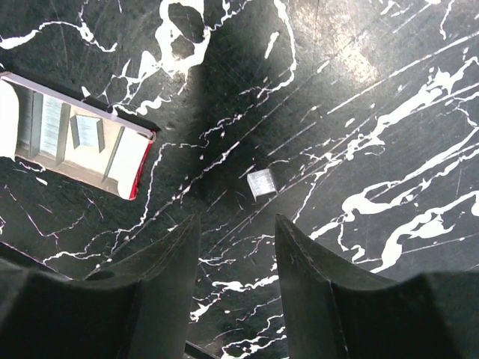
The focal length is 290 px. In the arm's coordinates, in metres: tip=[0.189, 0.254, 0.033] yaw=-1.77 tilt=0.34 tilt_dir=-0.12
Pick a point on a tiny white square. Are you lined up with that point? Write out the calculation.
Tiny white square: at (260, 181)
Spot straight below the gripper: (238, 200)
Error right in the image ≈ 0.012 m
Error up in the image ≈ 0.013 m
Image right, in the arm's axes = (cos(yaw), sin(yaw)) = (cos(-1.77), sin(-1.77)) = (-0.198, -0.980)
Image up, in the arm's axes = (-sin(yaw), cos(yaw)) = (0.980, -0.198)
Move = error right * image right + error up * image up = 0.012 * (-0.198, -0.980) + 0.013 * (0.980, -0.198) = (0.010, -0.014) m
Goal = tip + move = (0.189, 0.254) + (0.010, -0.014) = (0.199, 0.240) m
Length of the move = sqrt(0.010^2 + (-0.014)^2) = 0.017 m
Lined up (within 0.02 m)? 0.017 < 0.02, so yes
